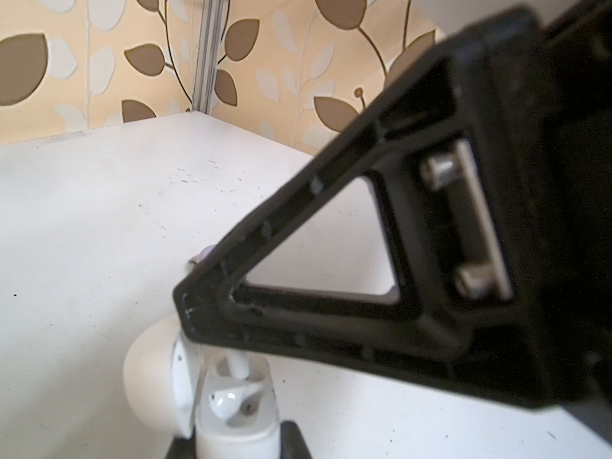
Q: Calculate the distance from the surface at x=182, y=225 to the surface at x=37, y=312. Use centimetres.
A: 17.4 cm
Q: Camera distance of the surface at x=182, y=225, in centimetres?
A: 36.4 cm
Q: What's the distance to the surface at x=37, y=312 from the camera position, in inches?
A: 8.3 in
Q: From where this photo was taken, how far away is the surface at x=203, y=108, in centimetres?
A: 81.8 cm
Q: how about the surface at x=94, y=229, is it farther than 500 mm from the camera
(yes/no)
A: no
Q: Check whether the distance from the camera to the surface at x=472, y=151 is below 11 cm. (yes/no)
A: yes
